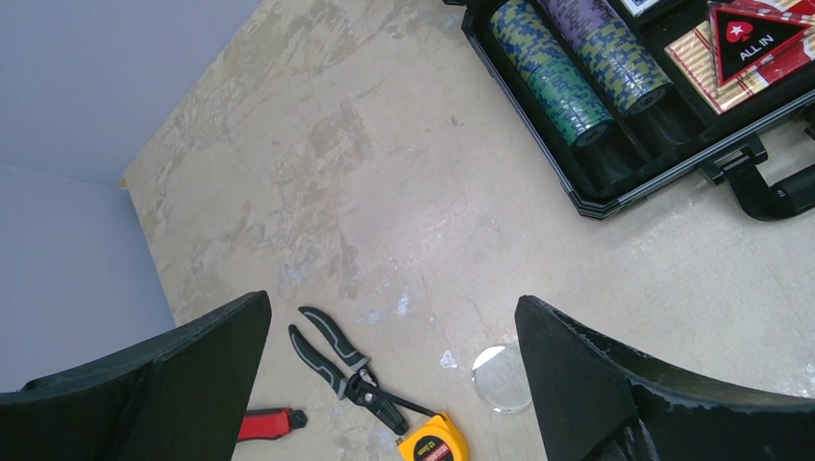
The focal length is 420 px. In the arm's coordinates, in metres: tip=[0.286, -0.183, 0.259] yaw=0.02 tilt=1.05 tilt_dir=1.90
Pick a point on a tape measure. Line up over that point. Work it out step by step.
Tape measure: at (442, 436)
Spot straight below the gripper: (534, 294)
Error right in the picture: about -0.082 m
Error up in the picture: about -0.128 m
Picture right, in the arm's axes = (cos(yaw), sin(yaw)) = (cos(0.02), sin(0.02)) = (1.000, 0.020)
Picture up, in the arm's axes = (-sin(yaw), cos(yaw)) = (-0.020, 1.000)
Move = error right * picture right + error up * picture up = -0.082 * (1.000, 0.020) + (-0.128) * (-0.020, 1.000) = (-0.079, -0.130) m
Target = tip + move = (0.286, -0.183) + (-0.079, -0.130) = (0.207, -0.313) m
Length of the move = sqrt((-0.079)^2 + (-0.130)^2) = 0.152 m
Lined up already (within 0.02 m)? 0.152 >= 0.02, so no
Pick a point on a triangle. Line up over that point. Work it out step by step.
Triangle: at (753, 34)
Spot straight below the gripper: (534, 294)
Error right in the picture: about 0.162 m
Error up in the picture: about 0.177 m
Picture right, in the arm's axes = (cos(yaw), sin(yaw)) = (cos(0.02), sin(0.02)) = (1.000, 0.020)
Picture up, in the arm's axes = (-sin(yaw), cos(yaw)) = (-0.020, 1.000)
Move = error right * picture right + error up * picture up = 0.162 * (1.000, 0.020) + 0.177 * (-0.020, 1.000) = (0.158, 0.180) m
Target = tip + move = (0.286, -0.183) + (0.158, 0.180) = (0.444, -0.003) m
Length of the move = sqrt(0.158^2 + 0.180^2) = 0.240 m
Lined up already (within 0.02 m)? 0.240 >= 0.02, so no
